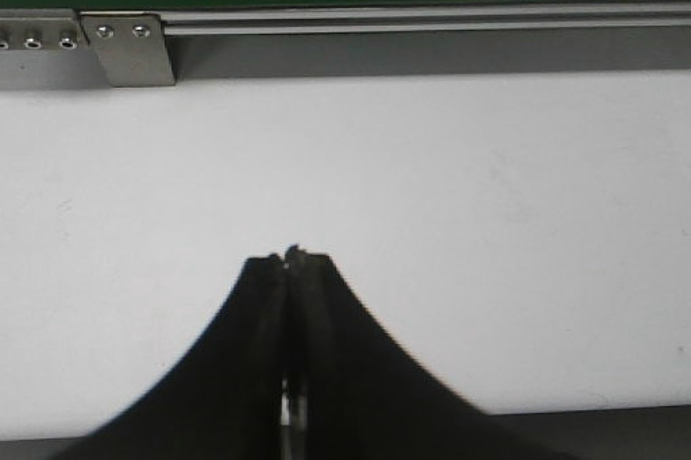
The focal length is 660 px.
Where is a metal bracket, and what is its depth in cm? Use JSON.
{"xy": [127, 50], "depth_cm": 31.0}
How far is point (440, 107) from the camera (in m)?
0.35
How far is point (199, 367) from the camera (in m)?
0.08
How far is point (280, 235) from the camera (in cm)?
32.5
